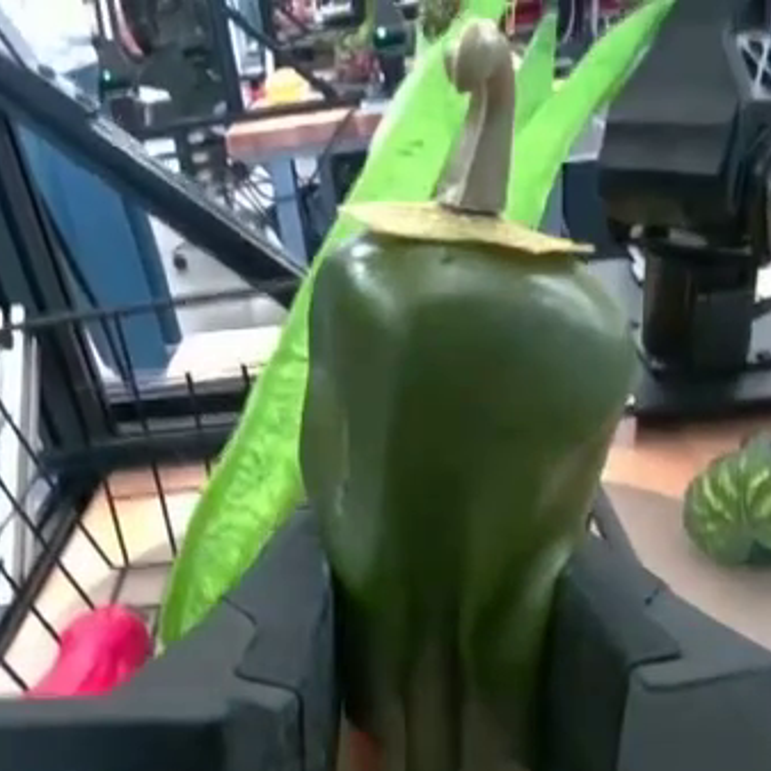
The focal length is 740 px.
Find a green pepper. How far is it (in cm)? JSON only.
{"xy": [470, 328], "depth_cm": 6.9}
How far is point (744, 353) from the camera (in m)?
0.387
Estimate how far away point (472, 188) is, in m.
0.086
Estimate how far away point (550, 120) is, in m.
0.266
